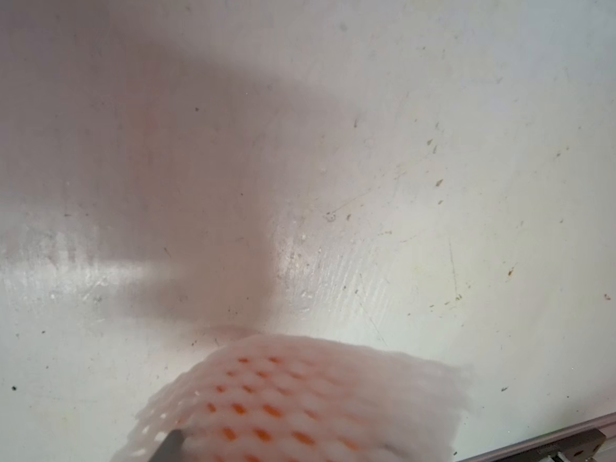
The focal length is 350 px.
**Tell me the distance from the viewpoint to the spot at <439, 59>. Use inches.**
It's roughly 5.5 inches from the lens.

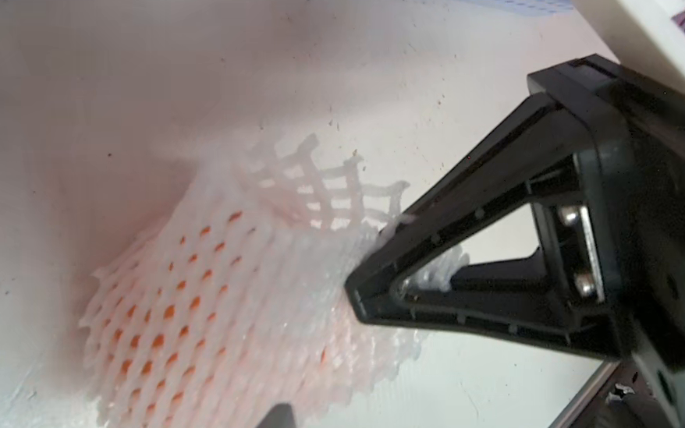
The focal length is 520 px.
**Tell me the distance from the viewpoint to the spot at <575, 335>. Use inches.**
It's roughly 5.7 inches from the lens.

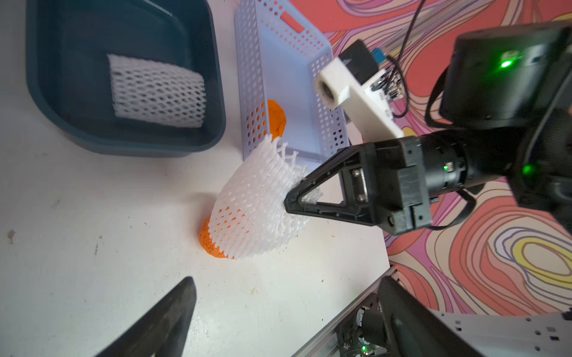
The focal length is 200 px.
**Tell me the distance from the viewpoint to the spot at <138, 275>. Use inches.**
It's roughly 8.5 inches from the lens.

